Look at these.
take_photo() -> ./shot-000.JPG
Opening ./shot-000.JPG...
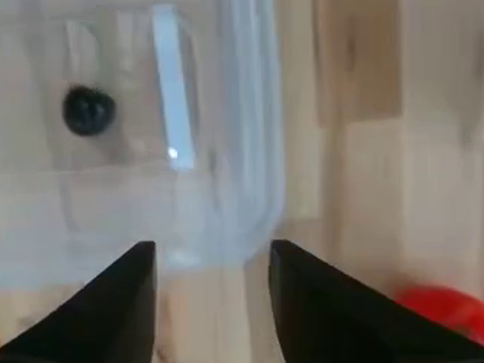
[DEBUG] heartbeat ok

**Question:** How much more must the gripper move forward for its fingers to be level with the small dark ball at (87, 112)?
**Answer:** 0.132 metres

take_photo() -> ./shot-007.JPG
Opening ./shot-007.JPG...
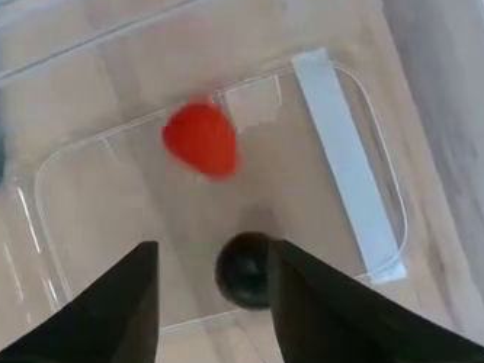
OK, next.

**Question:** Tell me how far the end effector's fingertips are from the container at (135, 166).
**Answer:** 0.077 metres

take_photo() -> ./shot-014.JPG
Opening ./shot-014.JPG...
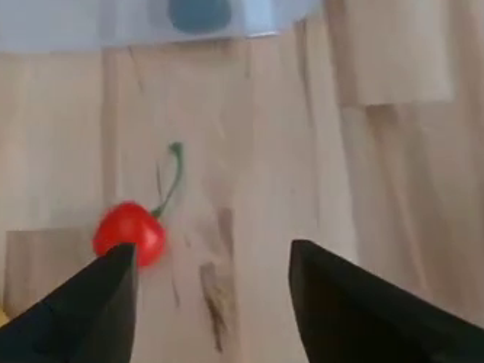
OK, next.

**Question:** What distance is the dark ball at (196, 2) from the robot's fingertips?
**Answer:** 0.100 metres

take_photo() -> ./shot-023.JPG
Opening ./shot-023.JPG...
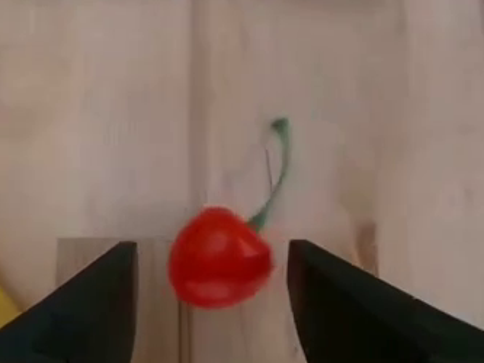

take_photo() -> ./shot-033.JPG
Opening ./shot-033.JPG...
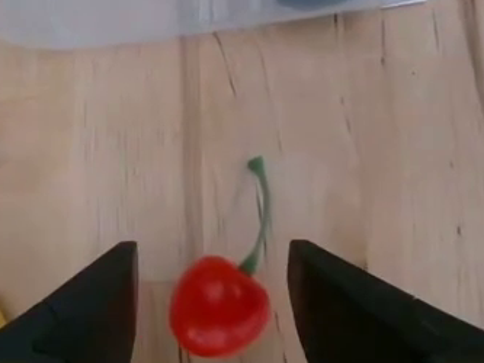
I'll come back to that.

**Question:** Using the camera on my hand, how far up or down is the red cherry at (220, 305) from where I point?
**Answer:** 0.013 metres down

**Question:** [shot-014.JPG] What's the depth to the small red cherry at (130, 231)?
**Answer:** 0.160 metres

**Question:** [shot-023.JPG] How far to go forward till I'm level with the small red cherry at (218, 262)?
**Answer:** 0.005 metres

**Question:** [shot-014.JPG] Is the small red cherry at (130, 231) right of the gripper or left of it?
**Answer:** left

